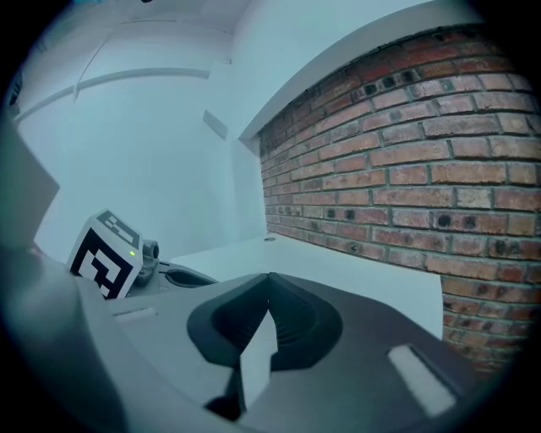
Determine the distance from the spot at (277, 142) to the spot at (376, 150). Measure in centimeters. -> 50.0cm
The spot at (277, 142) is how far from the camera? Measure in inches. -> 25.6in
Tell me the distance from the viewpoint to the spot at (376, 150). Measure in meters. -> 0.290m
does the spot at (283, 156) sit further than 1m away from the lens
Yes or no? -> no
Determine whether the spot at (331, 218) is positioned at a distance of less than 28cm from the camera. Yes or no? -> no
